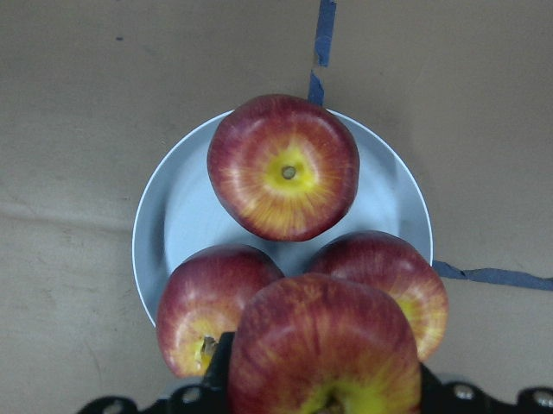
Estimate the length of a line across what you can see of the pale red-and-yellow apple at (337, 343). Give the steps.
True span ~ 5.6 cm
Endpoints: (233, 343), (415, 343)
Apparent span = 415 - 233 = 182 px
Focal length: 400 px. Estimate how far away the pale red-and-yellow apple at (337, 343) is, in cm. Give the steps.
Distance from the camera = focal length * true span / apparent span = 400 * 5.6 / 182 = 12.3 cm
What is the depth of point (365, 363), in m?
0.114
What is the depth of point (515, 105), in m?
0.251
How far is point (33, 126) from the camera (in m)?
0.259
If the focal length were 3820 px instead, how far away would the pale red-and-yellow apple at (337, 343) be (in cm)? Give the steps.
Distance from the camera = focal length * true span / apparent span = 3820 * 5.6 / 182 = 117.5 cm
